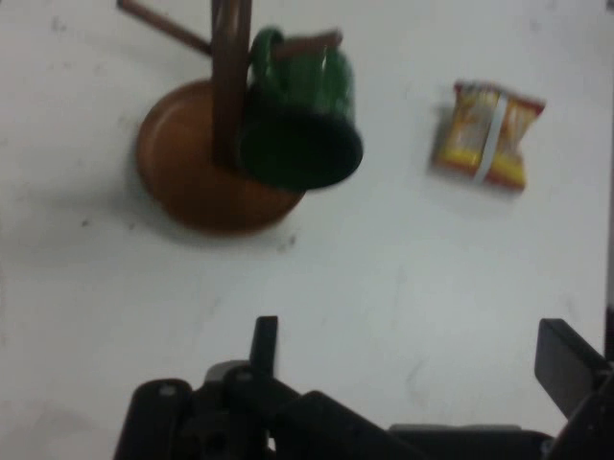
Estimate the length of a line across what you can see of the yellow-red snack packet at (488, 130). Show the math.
Actual size ≈ 9.1 cm
Edge pixels: (475, 180), (501, 87)
Apparent size = √((501 − 475)² + (180 − 87)²) = 97 px
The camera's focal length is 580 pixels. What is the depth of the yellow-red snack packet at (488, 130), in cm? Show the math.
Depth = focal length × actual size / apparent size = 580 × 9.1 / 97 = 54.4 cm
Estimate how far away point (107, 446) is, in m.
0.40
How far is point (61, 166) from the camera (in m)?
0.48
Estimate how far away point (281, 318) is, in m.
0.46
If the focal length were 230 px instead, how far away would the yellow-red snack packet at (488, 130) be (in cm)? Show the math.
Depth = focal length × actual size / apparent size = 230 × 9.1 / 97 = 21.6 cm
